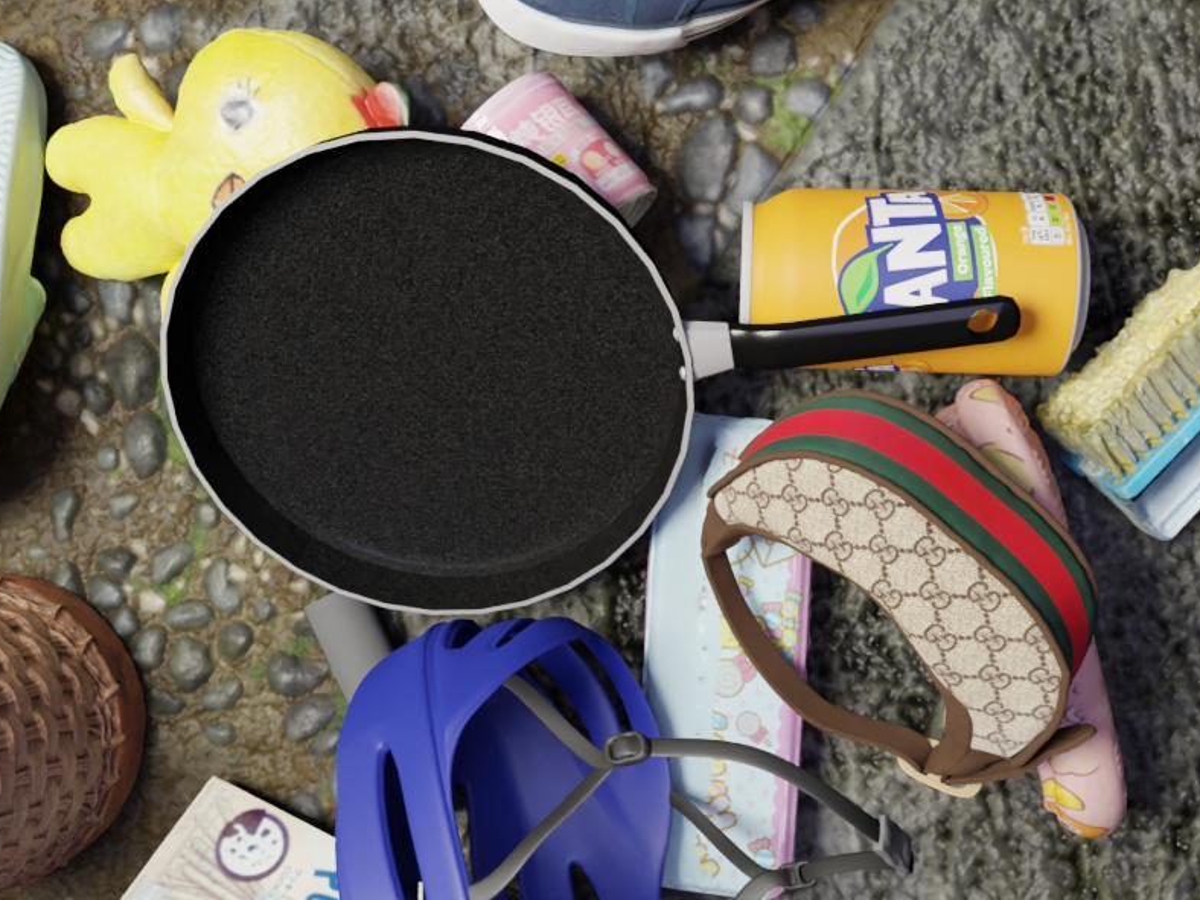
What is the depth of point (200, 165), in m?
0.595
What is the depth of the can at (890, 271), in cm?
60.9
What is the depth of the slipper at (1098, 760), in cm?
59.8
